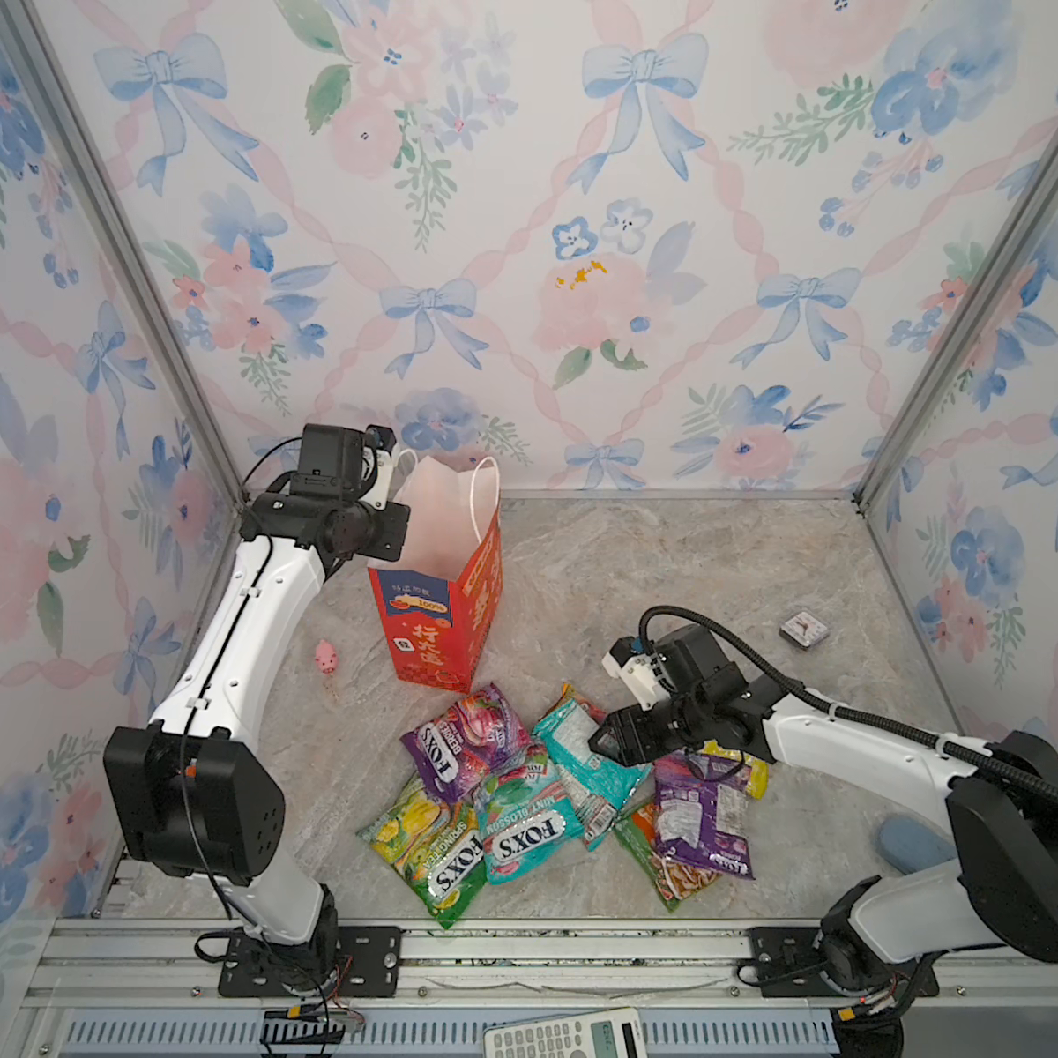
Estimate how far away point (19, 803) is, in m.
0.715
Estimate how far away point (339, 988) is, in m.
0.732
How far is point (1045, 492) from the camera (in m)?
0.851
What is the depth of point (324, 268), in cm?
93.7
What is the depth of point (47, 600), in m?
0.756
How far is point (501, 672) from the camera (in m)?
0.998
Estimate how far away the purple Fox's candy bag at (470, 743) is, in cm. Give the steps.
Actual size ≈ 11.4 cm
Opposite edges: (447, 707), (493, 779)
Apparent size = √((493 - 447)² + (779 - 707)²) = 85 px
Focal length ≈ 660 px
Distance from the camera = focal length × actual size / apparent size = 660 × 11.4 / 85 = 88.5 cm
